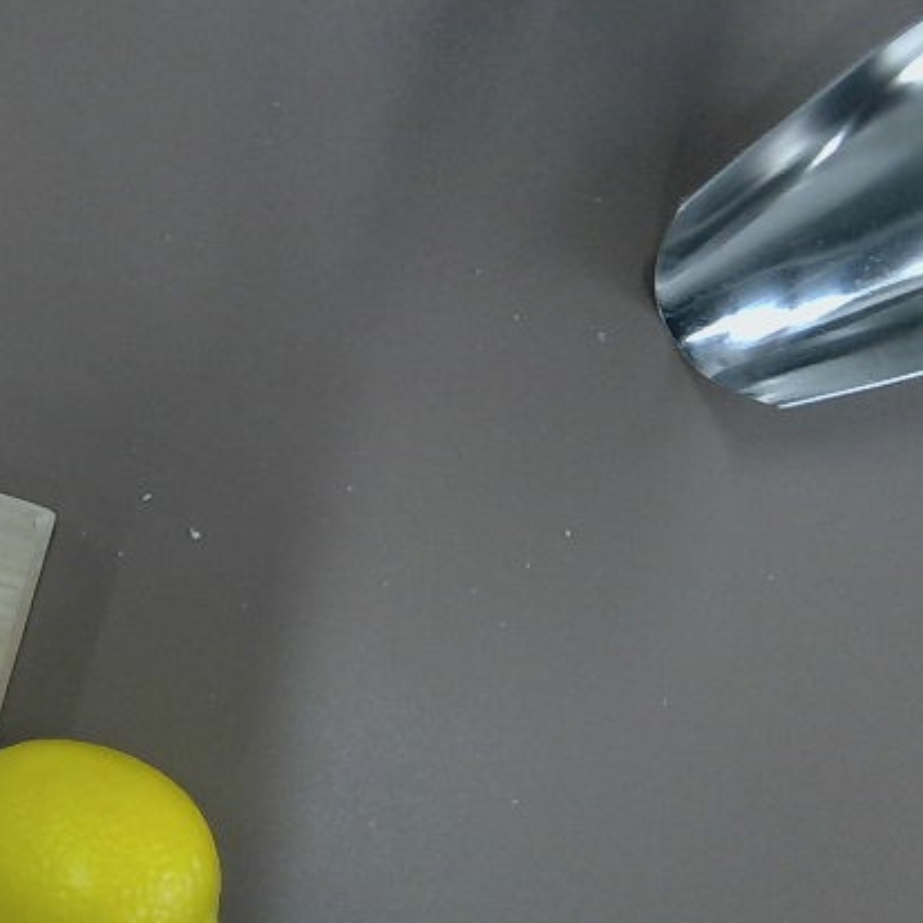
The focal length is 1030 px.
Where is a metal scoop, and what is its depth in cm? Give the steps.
Pixel: (888, 206)
Endpoints: (842, 76), (921, 374)
Size in the image = sqrt((921 - 842)^2 + (374 - 76)^2) = 308 px
Physical size: about 9.1 cm
Distance = focal length * physical size / size in the image = 1030 * 9.1 / 308 = 30.4 cm
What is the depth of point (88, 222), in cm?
33.1
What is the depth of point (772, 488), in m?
0.33
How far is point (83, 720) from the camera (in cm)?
33.4
